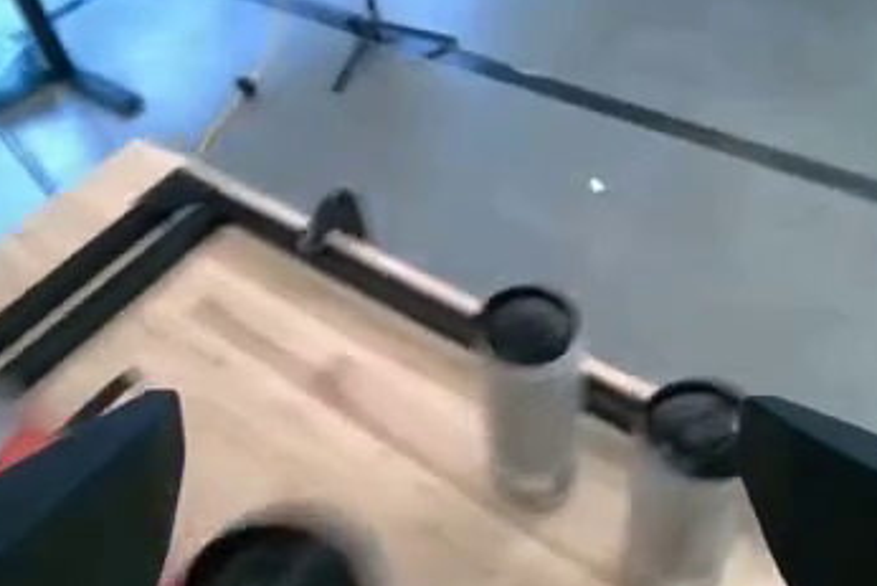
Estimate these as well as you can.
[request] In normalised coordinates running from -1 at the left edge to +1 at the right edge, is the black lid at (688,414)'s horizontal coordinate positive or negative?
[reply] Positive.
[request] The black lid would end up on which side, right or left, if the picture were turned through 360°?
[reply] Right.
